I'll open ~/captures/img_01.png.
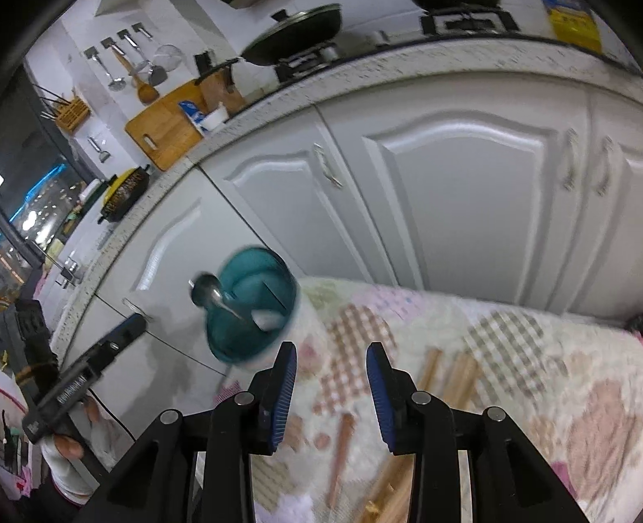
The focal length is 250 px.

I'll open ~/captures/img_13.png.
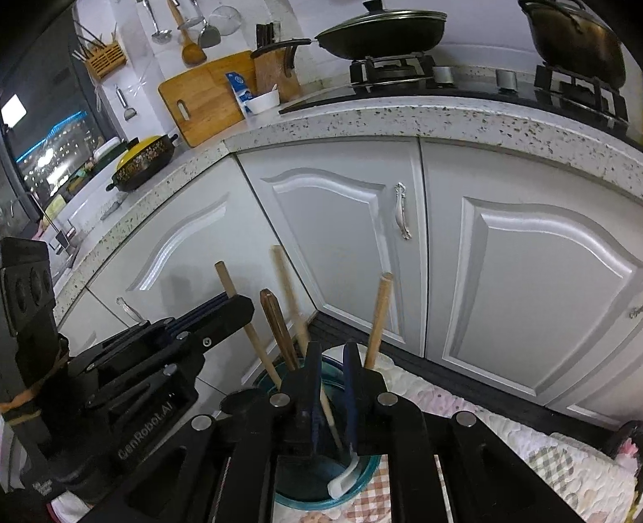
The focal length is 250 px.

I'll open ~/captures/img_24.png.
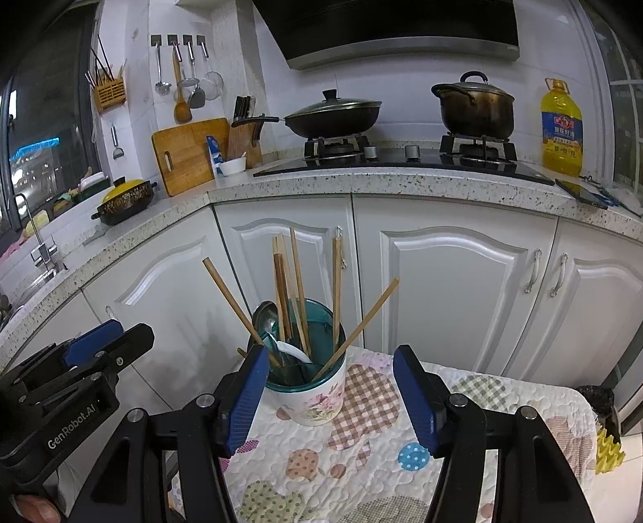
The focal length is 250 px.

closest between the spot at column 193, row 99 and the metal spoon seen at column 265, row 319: the metal spoon seen at column 265, row 319
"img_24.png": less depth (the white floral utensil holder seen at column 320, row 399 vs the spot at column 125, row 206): the white floral utensil holder seen at column 320, row 399
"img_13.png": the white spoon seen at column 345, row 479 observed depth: 12.0 cm
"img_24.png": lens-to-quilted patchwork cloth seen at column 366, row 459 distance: 24.5 cm
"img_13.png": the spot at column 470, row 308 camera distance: 43.9 cm
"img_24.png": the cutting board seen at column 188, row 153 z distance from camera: 87.9 cm
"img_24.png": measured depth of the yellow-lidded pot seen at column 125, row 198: 69.7 cm
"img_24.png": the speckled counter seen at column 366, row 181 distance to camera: 47.4 cm
